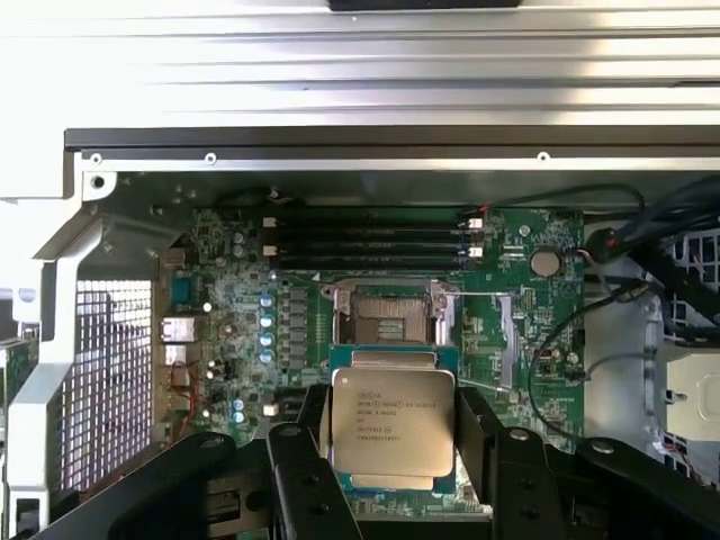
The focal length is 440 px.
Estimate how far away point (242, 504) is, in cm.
9.9
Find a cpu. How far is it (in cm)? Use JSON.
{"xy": [393, 420], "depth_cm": 14.0}
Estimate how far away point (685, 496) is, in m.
0.08
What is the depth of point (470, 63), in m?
0.35
